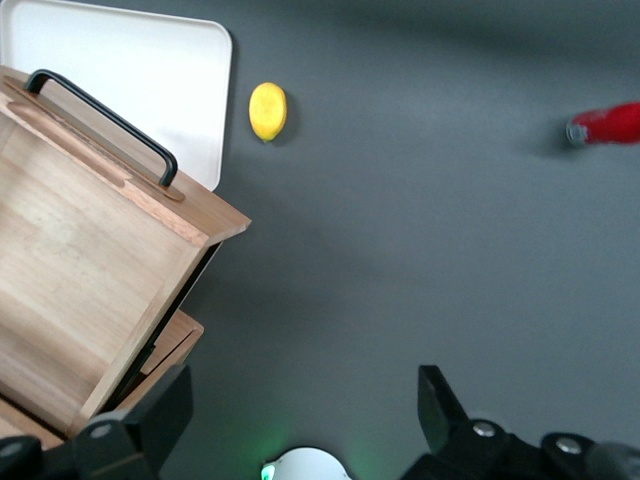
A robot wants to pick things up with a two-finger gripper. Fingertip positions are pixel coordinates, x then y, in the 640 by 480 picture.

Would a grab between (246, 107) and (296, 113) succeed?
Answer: Yes

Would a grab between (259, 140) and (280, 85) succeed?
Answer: Yes

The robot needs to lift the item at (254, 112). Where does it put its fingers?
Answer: [[246, 114], [296, 111]]

